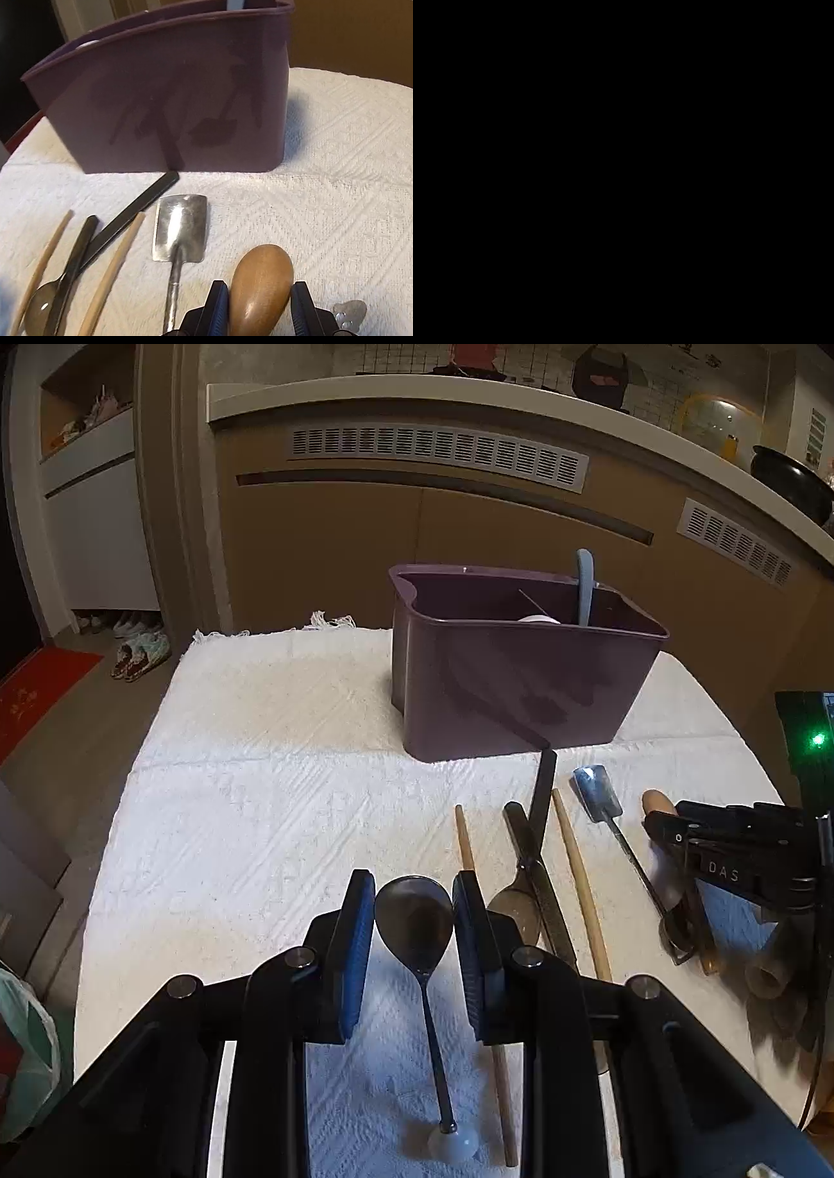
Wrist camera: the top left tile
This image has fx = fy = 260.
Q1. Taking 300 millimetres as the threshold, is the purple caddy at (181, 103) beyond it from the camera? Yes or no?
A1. No.

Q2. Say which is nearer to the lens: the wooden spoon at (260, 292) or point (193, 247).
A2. The wooden spoon at (260, 292).

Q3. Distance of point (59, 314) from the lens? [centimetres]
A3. 12.7 centimetres.

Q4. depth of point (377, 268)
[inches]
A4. 4.2 inches.

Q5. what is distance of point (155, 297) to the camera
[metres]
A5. 0.127 metres.

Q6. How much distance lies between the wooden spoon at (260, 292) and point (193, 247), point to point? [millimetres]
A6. 50 millimetres.

